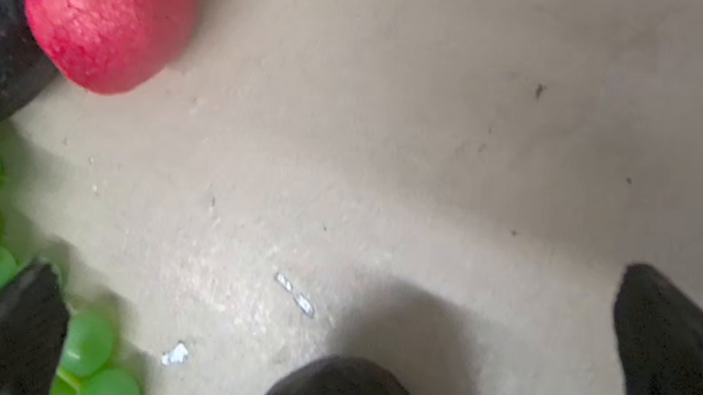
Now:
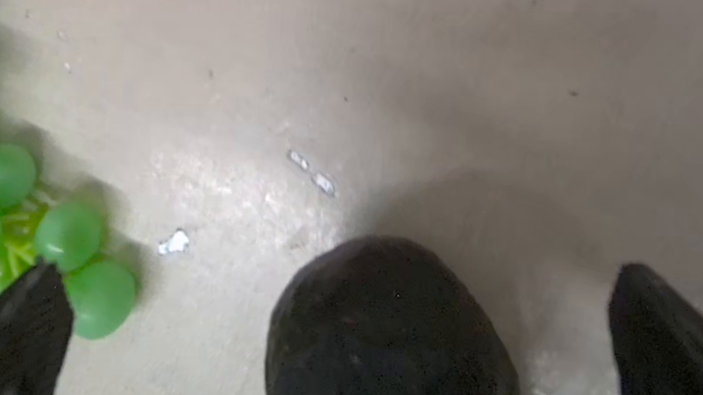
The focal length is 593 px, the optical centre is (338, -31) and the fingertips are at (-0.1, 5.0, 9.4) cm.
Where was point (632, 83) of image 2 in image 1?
[562, 225]
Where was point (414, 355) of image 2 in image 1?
out of view
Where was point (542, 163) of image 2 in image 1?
[488, 293]
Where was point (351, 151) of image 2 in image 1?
[328, 275]
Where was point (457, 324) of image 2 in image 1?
out of view
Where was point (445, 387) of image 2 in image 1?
out of view
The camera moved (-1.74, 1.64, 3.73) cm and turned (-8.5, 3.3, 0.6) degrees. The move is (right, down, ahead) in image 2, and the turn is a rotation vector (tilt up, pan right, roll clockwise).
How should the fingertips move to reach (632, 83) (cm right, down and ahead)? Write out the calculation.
In image 1: (562, 225)
Lens distortion: small
With the camera's turn undone = (562, 225) rotated by (8.5, -3.3, -0.6) degrees = (516, 120)
Disparity in x = 516 - 632 = -116 px
Pixels from centre = 516 - 338 = 178 px
Depth = (focal length * move right - pixels from centre * move ahead) / disparity = (593 * (-1.74) - 178 * 3.73) / (-116) = (-1031.82 - 663.94) / (-116) = -1695.76 / (-116) = 14.6 cm
Right of the camera: about 7.2 cm
Down from the camera: about 2.6 cm
From the fingertips = (right, down, depth) - fingertips = (7.2, 2.6, 14.6) - (-0.1, 5.0, 9.4) = (7.3, -2.4, 5.2) cm
Between the fingers? no
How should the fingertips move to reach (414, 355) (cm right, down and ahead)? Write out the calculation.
In image 1: out of view, so can't triangulate
Estimated depth: about 11.7 cm
Right of the camera: about 1.5 cm
Down from the camera: about 7.2 cm
From the fingertips = (right, down, depth) - fingertips = (1.5, 7.2, 11.7) - (-0.1, 5.0, 9.4) = (1.6, 2.2, 2.3) cm
Between the fingers? no
